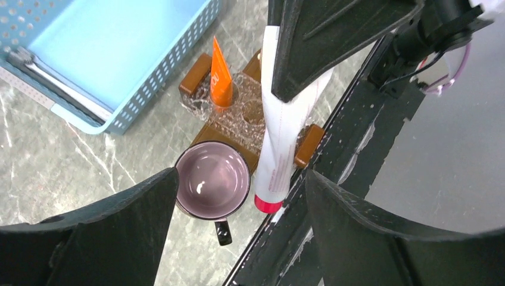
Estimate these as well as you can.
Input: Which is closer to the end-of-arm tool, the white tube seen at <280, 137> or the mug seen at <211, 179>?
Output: white tube
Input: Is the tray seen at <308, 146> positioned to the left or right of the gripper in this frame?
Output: right
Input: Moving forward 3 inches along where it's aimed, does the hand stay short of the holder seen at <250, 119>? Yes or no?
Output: yes
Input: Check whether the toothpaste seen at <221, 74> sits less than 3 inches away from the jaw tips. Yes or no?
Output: no
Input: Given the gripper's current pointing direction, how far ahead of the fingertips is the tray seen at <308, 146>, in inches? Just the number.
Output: 5.1
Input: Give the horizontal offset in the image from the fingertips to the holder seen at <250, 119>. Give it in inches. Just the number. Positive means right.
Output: +0.1
